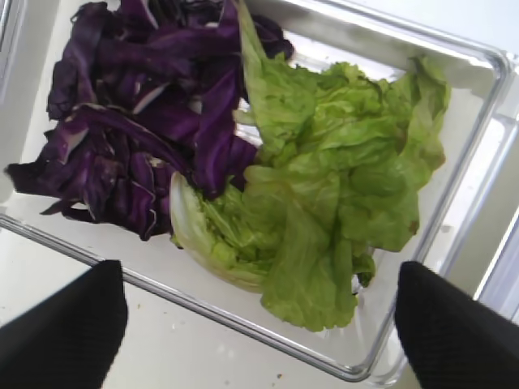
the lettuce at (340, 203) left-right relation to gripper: right
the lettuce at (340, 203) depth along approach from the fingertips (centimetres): 5.5
